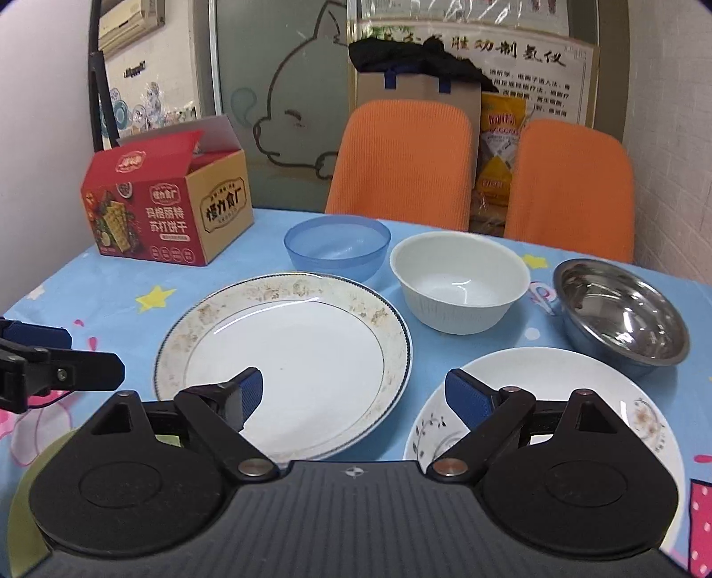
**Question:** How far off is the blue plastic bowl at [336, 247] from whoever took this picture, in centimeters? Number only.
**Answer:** 35.6

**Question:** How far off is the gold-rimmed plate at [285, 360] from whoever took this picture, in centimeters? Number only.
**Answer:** 23.4

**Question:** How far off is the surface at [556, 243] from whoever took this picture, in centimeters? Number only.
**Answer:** 71.5

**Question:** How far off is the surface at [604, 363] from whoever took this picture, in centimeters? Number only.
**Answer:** 19.0

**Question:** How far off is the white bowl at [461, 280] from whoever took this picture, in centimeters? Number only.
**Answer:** 29.7

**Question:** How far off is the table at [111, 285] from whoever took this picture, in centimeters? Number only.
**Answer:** 32.6

